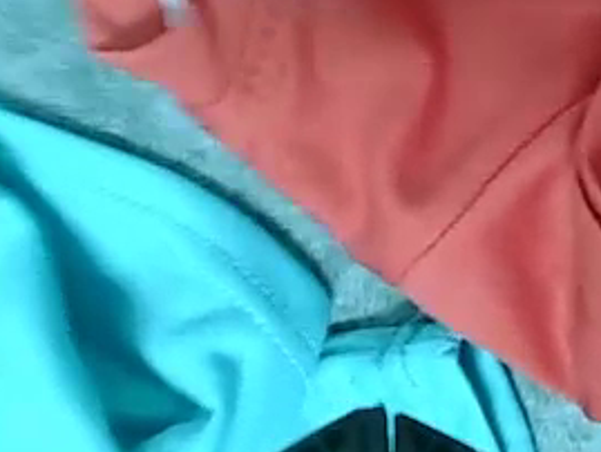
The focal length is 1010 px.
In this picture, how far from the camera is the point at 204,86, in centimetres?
19.0 centimetres
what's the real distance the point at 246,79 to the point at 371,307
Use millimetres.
59 millimetres
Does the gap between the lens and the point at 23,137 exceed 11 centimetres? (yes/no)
Yes
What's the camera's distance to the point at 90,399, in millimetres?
219 millimetres
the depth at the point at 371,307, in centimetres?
22.0 centimetres
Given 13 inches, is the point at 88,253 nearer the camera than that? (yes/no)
Yes
